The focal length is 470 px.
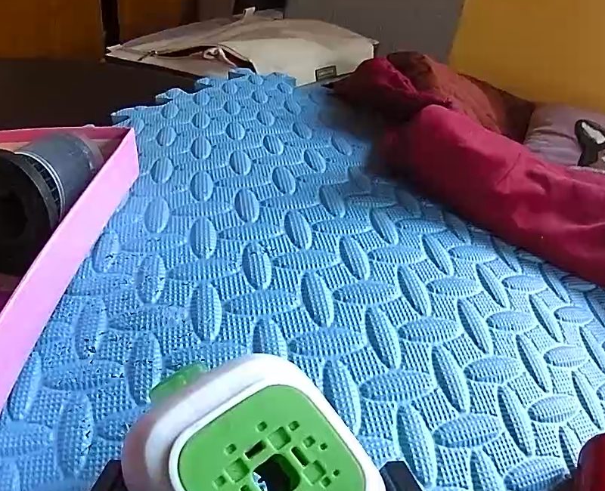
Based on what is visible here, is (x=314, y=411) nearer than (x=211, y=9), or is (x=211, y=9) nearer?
(x=314, y=411)

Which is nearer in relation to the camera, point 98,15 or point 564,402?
point 564,402

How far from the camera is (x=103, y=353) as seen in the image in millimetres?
155

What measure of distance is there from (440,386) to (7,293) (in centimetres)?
18.1

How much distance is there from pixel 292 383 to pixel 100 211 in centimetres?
14.2

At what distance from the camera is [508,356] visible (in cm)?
18.0

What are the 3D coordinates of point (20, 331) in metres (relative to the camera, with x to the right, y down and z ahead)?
(-0.096, 0.026, 0.135)

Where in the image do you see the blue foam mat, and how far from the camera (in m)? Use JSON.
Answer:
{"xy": [342, 285], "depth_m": 0.199}

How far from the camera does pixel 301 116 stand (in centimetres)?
34.7

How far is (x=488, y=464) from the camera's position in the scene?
14.0 cm

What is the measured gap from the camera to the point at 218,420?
8.9cm

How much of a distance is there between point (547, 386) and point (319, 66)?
0.550 meters

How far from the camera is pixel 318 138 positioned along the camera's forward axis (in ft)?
1.046

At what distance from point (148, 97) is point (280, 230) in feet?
0.840

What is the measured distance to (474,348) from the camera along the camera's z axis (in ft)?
0.595

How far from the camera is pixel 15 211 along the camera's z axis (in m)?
0.166

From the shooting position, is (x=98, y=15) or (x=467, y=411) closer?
(x=467, y=411)

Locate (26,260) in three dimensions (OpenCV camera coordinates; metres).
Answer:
(-0.114, 0.002, 0.170)
